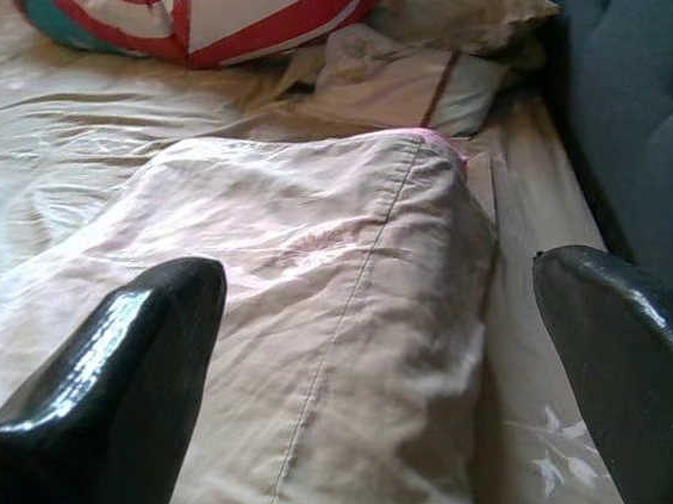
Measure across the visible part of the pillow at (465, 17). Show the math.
Physical size ≈ 26.8 cm
Opposite edges: (369, 17), (548, 17)
Size in the image = 548 - 369 = 179 px
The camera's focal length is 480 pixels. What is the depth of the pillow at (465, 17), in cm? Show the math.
Depth = focal length · physical size / size in the image = 480 · 26.8 / 179 = 71.9 cm
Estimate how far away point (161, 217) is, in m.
0.444
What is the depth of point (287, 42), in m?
0.775
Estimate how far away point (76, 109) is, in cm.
83.2
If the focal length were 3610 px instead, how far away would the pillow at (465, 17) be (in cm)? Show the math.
Depth = focal length · physical size / size in the image = 3610 · 26.8 / 179 = 540.5 cm
